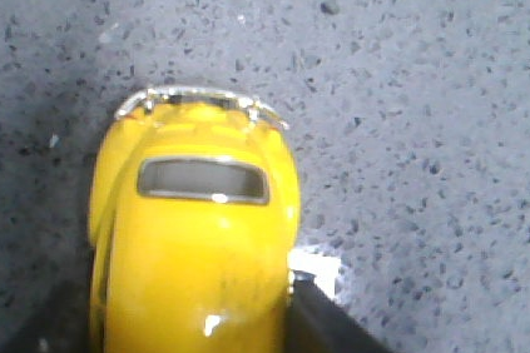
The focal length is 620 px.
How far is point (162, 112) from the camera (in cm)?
12.9
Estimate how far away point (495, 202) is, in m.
0.153
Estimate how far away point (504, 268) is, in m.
0.152
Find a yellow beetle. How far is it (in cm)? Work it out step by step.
Location: (194, 213)
Opposite edges: (91, 296), (289, 300)
Apparent span = √((289 − 91)² + (300 − 296)²) = 198 px
Physical span ≈ 3.5 cm
Depth = focal length × physical span / apparent span = 620 × 3.5 / 198 = 11.0 cm
